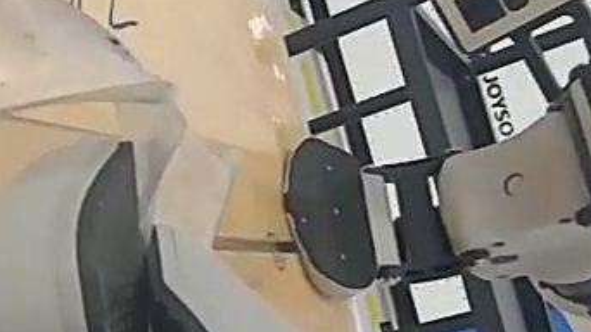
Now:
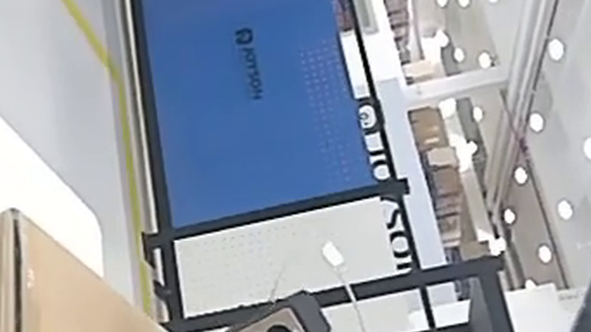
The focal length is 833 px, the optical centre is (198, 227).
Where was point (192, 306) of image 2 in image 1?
[351, 51]
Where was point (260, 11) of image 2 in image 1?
out of view
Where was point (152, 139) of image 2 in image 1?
out of view
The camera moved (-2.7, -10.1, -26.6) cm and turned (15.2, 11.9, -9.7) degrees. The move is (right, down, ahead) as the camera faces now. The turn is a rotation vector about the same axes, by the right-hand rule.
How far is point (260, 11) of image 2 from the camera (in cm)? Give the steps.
In image 1: out of view, so can't triangulate
Depth by eye ≈ 399.2 cm
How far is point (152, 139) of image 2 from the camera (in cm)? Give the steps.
In image 1: out of view, so can't triangulate
Depth by eye ≈ 386.7 cm
